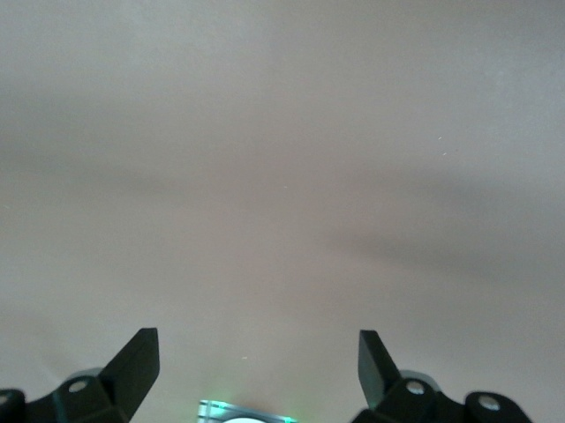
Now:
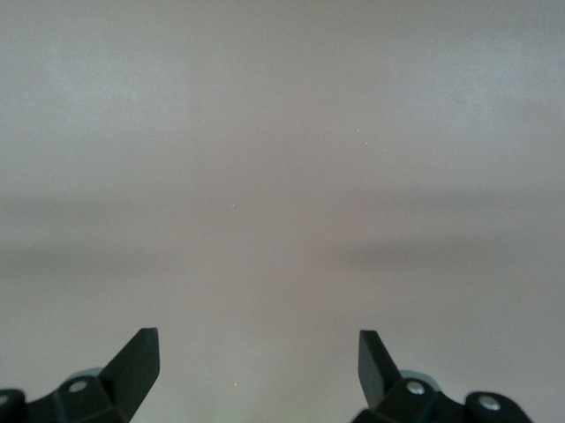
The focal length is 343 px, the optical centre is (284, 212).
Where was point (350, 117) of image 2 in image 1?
[435, 123]
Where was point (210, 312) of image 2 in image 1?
[235, 287]
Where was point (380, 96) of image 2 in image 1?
[476, 107]
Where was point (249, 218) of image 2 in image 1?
[298, 205]
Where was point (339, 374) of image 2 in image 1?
[347, 374]
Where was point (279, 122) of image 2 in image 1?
[357, 112]
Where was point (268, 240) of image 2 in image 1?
[312, 231]
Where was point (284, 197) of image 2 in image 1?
[341, 192]
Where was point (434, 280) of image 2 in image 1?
[471, 310]
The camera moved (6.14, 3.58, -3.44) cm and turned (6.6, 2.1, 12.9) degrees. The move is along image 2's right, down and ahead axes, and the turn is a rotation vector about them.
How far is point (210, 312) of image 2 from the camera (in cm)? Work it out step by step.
In image 1: (235, 287)
Lens distortion: small
With the camera's turn undone = (235, 287) rotated by (-6.6, -2.1, -12.9) degrees = (244, 341)
Parallax in x = 244 - 210 = 34 px
Pixels from centre = 244 - 284 = -40 px
Depth = (focal length * move right - pixels from centre * move ahead) / parallax = (343 * 6.14 - (-40) * (-3.44)) / 34 = (2106.02 - 137.6) / 34 = 1968.42 / 34 = 57.9 cm
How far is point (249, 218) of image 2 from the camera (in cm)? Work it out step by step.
In image 1: (298, 205)
Lens distortion: small
With the camera's turn undone = (298, 205) rotated by (-6.6, -2.1, -12.9) degrees = (288, 243)
Parallax in x = 288 - 249 = 39 px
Pixels from centre = 288 - 284 = 4 px
Depth = (focal length * move right - pixels from centre * move ahead) / parallax = (343 * 6.14 - 4 * (-3.44)) / 39 = (2106.02 - (-13.76)) / 39 = 2119.78 / 39 = 54.4 cm
